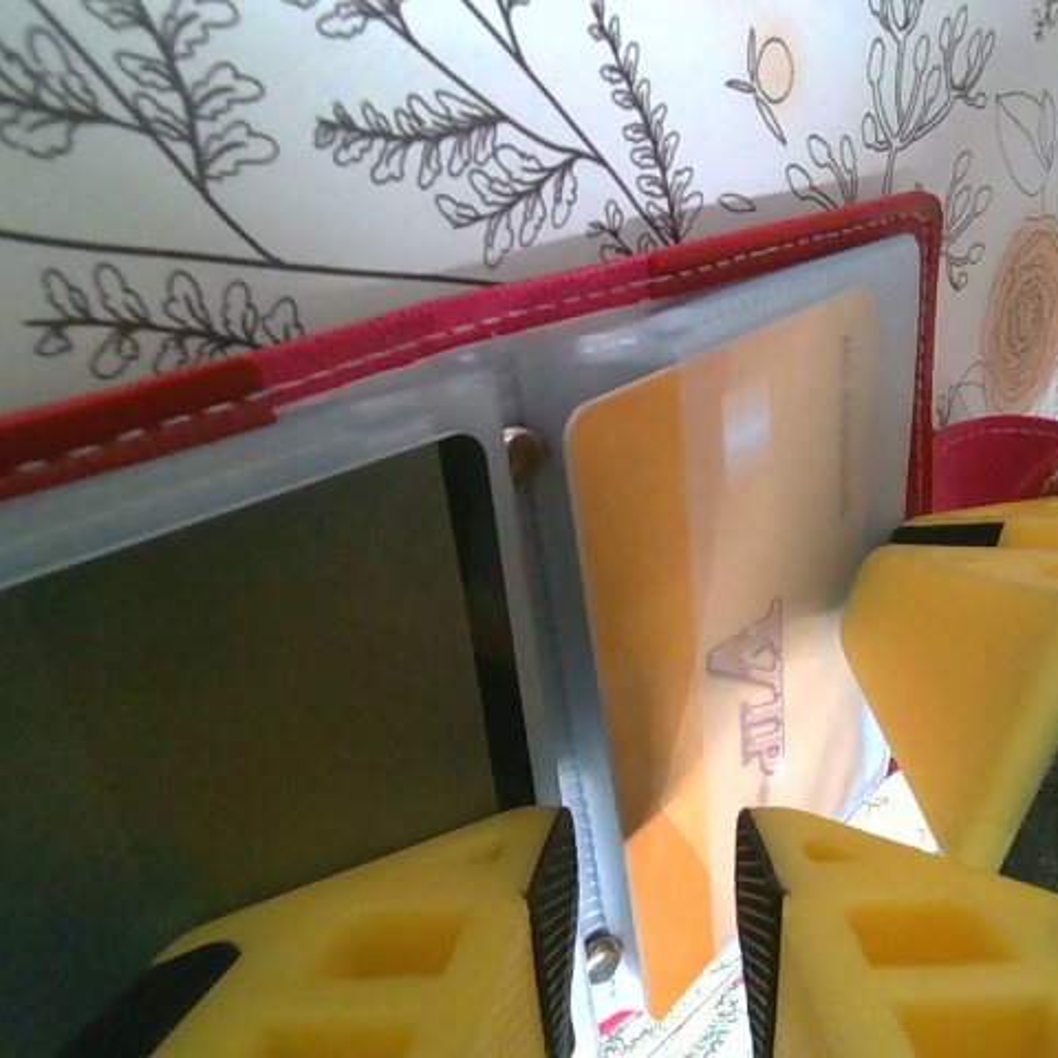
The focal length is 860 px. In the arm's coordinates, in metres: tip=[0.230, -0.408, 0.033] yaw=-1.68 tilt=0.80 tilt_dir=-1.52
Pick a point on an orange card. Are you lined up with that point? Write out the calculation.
Orange card: pixel (721, 640)
Spot straight below the gripper: (626, 825)
Gap right in the image: about 0.016 m
Gap up in the image: about 0.018 m
Image right, in the arm's axes = (cos(yaw), sin(yaw)) = (cos(-1.68), sin(-1.68)) = (-0.109, -0.994)
Image up, in the arm's axes = (-sin(yaw), cos(yaw)) = (0.994, -0.109)
Move = gap right * image right + gap up * image up = 0.016 * (-0.109, -0.994) + 0.018 * (0.994, -0.109) = (0.016, -0.018) m
New position = tip + move = (0.230, -0.408) + (0.016, -0.018) = (0.246, -0.426) m
Distance to move = sqrt(0.016^2 + (-0.018)^2) = 0.024 m
Lined up (within 0.02 m)? 0.024 >= 0.02, so no
